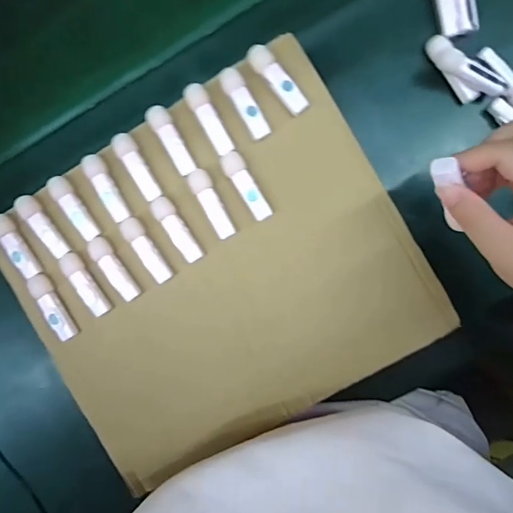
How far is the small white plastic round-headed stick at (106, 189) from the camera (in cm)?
39.3
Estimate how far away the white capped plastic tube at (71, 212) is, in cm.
39.9
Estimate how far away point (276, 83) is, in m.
0.365
